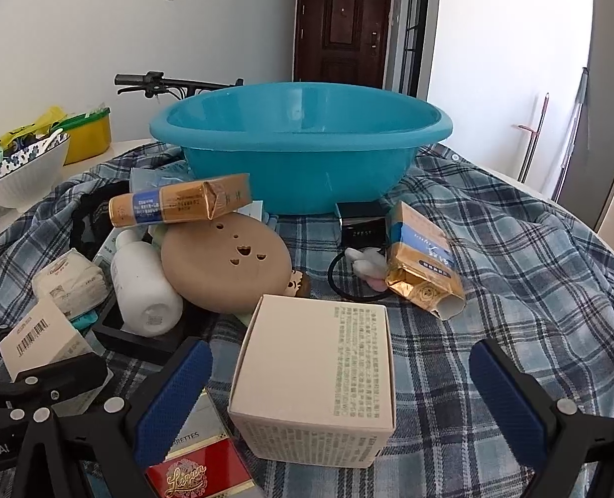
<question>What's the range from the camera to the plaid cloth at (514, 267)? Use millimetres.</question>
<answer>223 millimeters</answer>
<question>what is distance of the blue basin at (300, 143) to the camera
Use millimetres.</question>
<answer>187 millimeters</answer>
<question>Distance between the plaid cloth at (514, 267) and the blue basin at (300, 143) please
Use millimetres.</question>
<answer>206 millimeters</answer>
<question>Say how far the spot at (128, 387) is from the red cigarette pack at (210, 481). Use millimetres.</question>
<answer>84 millimeters</answer>
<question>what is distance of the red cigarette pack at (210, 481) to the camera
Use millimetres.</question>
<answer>90 millimeters</answer>
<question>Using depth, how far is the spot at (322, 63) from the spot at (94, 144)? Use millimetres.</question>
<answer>3917 millimeters</answer>
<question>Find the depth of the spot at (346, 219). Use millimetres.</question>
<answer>235 millimeters</answer>
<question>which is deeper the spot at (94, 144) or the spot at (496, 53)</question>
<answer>the spot at (496, 53)</answer>
